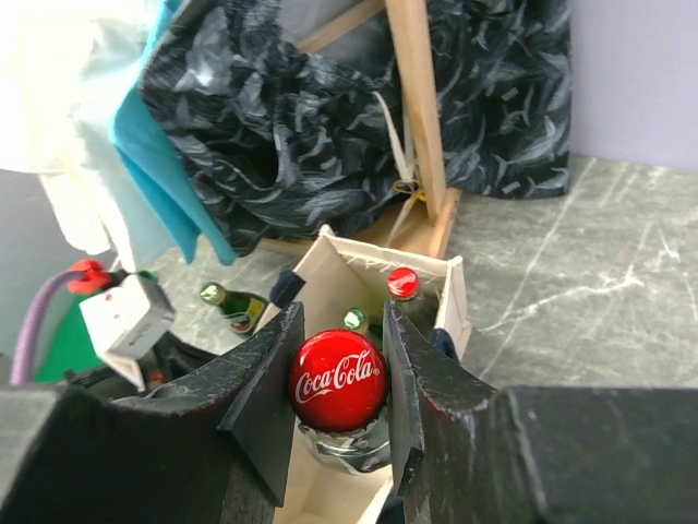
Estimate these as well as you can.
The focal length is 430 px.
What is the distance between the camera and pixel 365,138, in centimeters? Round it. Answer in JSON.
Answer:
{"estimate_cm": 52}
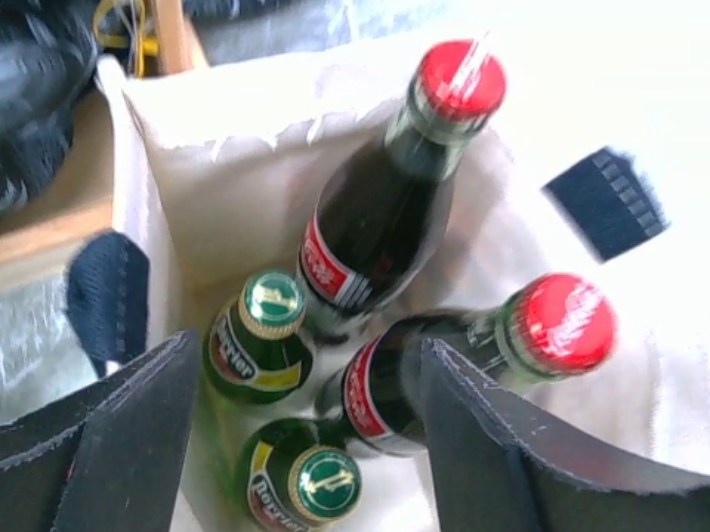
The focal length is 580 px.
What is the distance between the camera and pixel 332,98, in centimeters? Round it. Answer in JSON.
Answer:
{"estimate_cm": 22}
